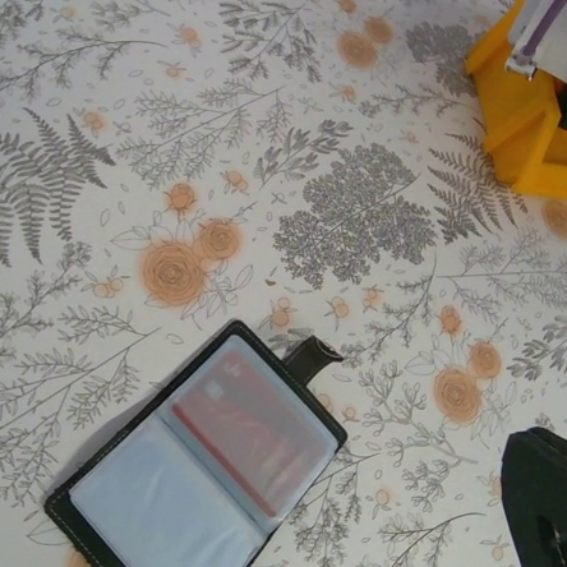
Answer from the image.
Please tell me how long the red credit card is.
87mm.

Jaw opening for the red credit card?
56mm.

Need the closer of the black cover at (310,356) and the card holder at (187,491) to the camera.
The card holder.

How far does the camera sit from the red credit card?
328mm.

